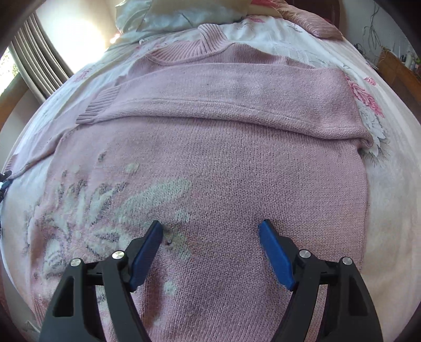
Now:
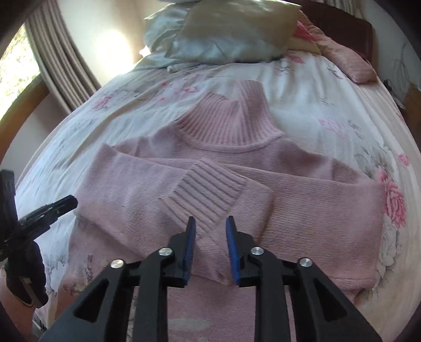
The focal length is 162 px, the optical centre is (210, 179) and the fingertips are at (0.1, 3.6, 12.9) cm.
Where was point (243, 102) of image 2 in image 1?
[204, 33]
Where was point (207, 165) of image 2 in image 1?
[175, 67]
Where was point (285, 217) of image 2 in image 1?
[249, 83]
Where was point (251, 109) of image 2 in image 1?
[210, 36]
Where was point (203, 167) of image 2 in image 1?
[170, 68]
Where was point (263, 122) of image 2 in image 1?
[220, 41]
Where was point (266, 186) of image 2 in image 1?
[227, 69]
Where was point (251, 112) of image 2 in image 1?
[210, 38]
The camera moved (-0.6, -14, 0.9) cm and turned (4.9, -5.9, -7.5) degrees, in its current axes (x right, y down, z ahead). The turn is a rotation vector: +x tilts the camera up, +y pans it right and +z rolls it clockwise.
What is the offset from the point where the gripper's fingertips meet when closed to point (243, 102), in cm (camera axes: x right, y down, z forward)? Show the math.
Match in image 1: (204, 33)
Lens distortion: too large to triangulate
Depth ≈ 23.3 cm
Right of the camera ≈ 5.3 cm
Down from the camera ≈ -12.2 cm
From the fingertips = (right, down, depth) - fingertips = (5.3, -12.2, 23.3) - (0.1, 3.6, 12.9) = (5.2, -15.8, 10.4) cm
Between the fingers? no
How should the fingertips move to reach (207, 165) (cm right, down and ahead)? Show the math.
Match in image 1: (175, 67)
Lens distortion: too large to triangulate
Depth ≈ 20.0 cm
Right of the camera = (x - centre x) × depth / focal length = (207 - 210) × 20.0 / 162 = -0.4 cm
Down from the camera = (y - centre y) × depth / focal length = (165 - 179) × 20.0 / 162 = -1.7 cm
From the fingertips = (right, down, depth) - fingertips = (-0.4, -1.7, 20.0) - (0.1, 3.6, 12.9) = (-0.5, -5.3, 7.1) cm
Between the fingers? no
